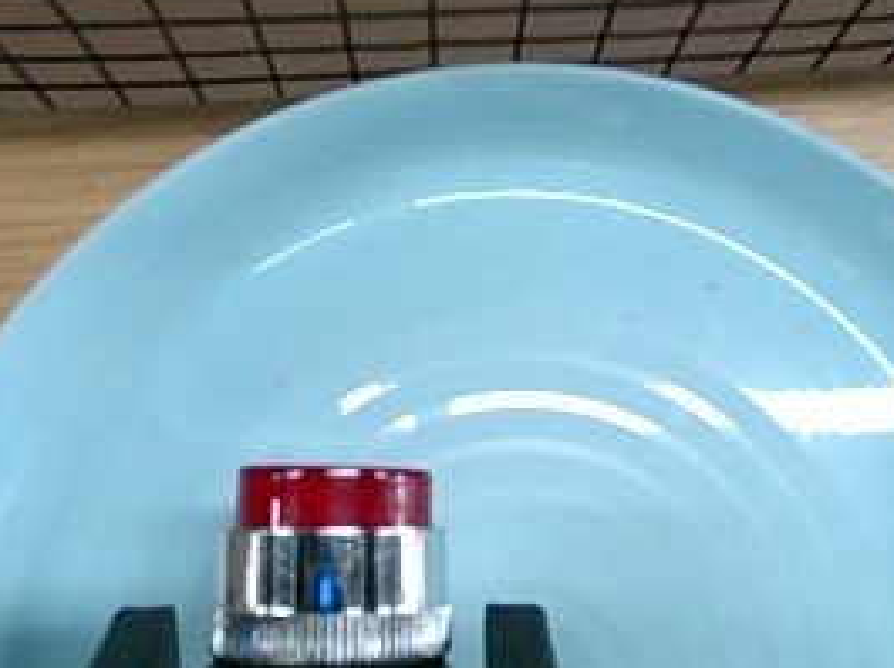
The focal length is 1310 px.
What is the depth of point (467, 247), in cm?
20.3
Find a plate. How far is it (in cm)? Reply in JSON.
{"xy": [831, 524], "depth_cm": 19.5}
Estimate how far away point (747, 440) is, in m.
0.198
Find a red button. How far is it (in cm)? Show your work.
Pixel: (278, 494)
Edges: (241, 497), (430, 497)
Size in pixels = 430 - 241 = 189 px
Physical size ~ 2.2 cm
Depth = focal length * physical size / size in pixels = 1310 * 2.2 / 189 = 15.2 cm
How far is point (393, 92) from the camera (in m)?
0.195
